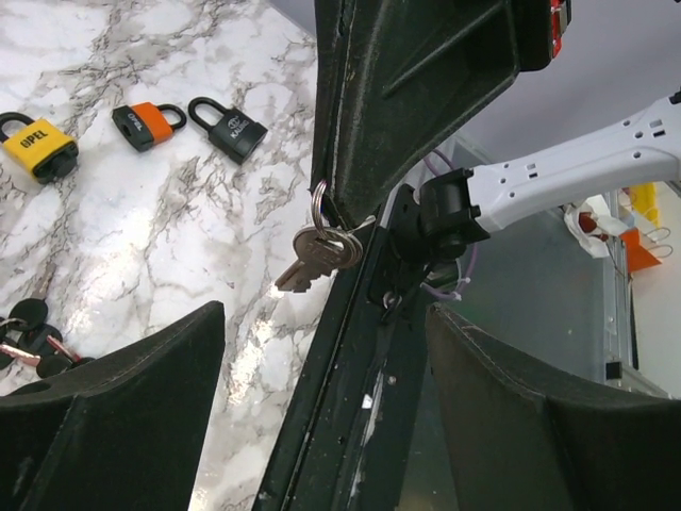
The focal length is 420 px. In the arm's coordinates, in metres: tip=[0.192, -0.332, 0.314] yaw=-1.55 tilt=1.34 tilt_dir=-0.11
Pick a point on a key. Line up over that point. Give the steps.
Key: at (320, 256)
Going straight down, the gripper lands at: (180, 398)
Error right in the image ≈ -0.015 m (measured parallel to the ground, though from here the point appears right of the landing spot)
Error up in the image ≈ 0.007 m
Image right, in the arm's axes = (cos(yaw), sin(yaw)) = (cos(-1.55), sin(-1.55)) = (0.021, -1.000)
Image up, in the arm's axes = (-sin(yaw), cos(yaw)) = (1.000, 0.021)
Move = error right × image right + error up × image up = -0.015 × (0.021, -1.000) + 0.007 × (1.000, 0.021) = (0.007, 0.015) m
Goal = tip + move = (0.192, -0.332) + (0.007, 0.015) = (0.199, -0.317) m
Length of the move = √(0.007² + 0.015²) = 0.017 m
Lined up to begin with (within 0.02 m)? 0.017 < 0.02, so yes
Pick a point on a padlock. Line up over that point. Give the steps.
Padlock: at (46, 151)
Going straight down, the gripper lands at: (180, 398)
Error right in the image ≈ -0.152 m
Error up in the image ≈ 0.196 m
Image right, in the arm's axes = (cos(yaw), sin(yaw)) = (cos(-1.55), sin(-1.55)) = (0.021, -1.000)
Image up, in the arm's axes = (-sin(yaw), cos(yaw)) = (1.000, 0.021)
Move = error right × image right + error up × image up = -0.152 × (0.021, -1.000) + 0.196 × (1.000, 0.021) = (0.193, 0.156) m
Goal = tip + move = (0.192, -0.332) + (0.193, 0.156) = (0.385, -0.176) m
Length of the move = √(0.193² + 0.156²) = 0.248 m
Lined up to begin with (within 0.02 m)? 0.248 ≥ 0.02, so no
